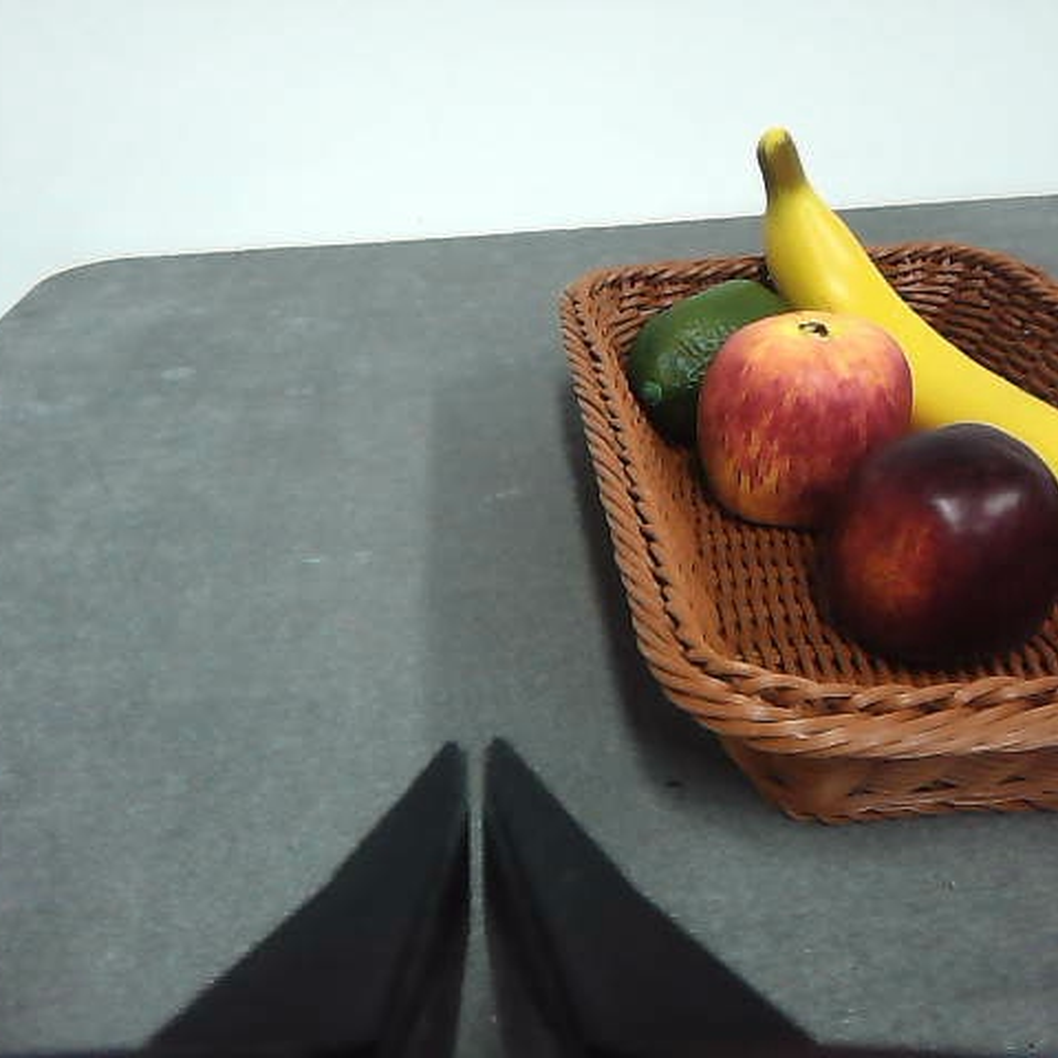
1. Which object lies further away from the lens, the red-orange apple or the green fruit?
the green fruit
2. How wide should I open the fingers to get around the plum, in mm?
60 millimeters
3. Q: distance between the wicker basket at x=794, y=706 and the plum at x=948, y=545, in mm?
79 millimeters
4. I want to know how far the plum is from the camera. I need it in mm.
257 millimeters
